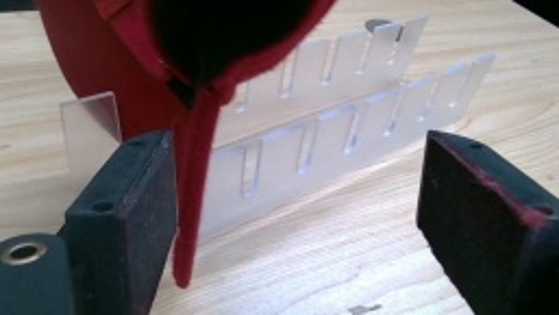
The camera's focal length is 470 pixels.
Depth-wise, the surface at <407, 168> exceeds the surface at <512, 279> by 0.322 metres.
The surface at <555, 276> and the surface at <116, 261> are 0.067 metres apart.
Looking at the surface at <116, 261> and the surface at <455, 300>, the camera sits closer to the surface at <116, 261>.
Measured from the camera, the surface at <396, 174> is 0.391 metres away.
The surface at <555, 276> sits 0.075 metres from the camera.
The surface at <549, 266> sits 0.075 metres from the camera.
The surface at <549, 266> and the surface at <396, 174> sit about 0.321 metres from each other.
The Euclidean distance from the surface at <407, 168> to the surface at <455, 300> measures 0.119 metres.
